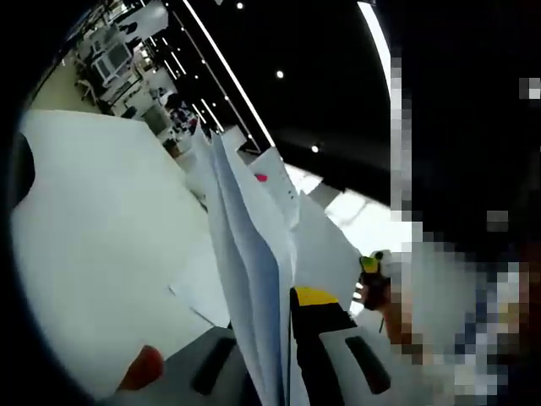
Who's closer to the camera, the point at (159, 319) or the point at (431, 233)? Answer: The point at (159, 319)
Say whether the point at (390, 277) is located less than 50 centimeters from the camera that shot this. Reply YES or NO. Answer: YES
Less than 500 centimeters from the camera: is that where the point at (393, 244) is? Reply YES or NO. Answer: YES
How far away does the point at (435, 238) sit from the point where this was shot? Answer: Approximately 200 centimeters
How far off is the point at (159, 319) from the point at (393, 244)? Answer: Approximately 291 centimeters
What's the z-distance of the point at (227, 80) from the camera? Answer: Approximately 378 centimeters
